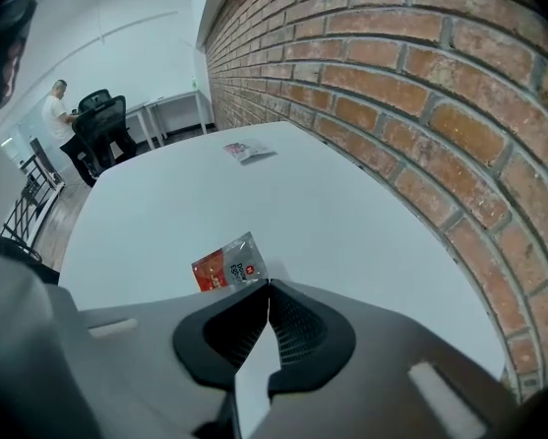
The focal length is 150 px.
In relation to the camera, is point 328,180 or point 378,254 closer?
point 378,254

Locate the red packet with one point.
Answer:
(228, 265)

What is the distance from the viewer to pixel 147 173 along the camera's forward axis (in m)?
0.244

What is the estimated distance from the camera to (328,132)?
12.39 inches

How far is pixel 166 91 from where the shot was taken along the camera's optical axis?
58.82 inches

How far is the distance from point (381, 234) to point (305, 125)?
0.357 metres

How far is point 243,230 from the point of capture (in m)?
0.179

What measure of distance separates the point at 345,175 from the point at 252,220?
0.197 metres

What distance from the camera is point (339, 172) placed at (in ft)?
0.855

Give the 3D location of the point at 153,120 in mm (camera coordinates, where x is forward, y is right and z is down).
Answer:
(1569, -1829, -1480)

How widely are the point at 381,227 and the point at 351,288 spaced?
0.106 m

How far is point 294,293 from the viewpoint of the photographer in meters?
0.086

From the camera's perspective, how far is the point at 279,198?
214 millimetres

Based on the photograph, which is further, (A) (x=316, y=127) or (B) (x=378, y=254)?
(A) (x=316, y=127)

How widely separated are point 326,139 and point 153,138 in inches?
113.84

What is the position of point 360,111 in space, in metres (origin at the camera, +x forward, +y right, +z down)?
(0.219, 0.169, -0.205)

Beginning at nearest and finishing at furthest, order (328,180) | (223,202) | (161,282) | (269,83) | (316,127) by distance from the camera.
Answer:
(161,282) < (223,202) < (328,180) < (316,127) < (269,83)

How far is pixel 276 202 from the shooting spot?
0.210 m
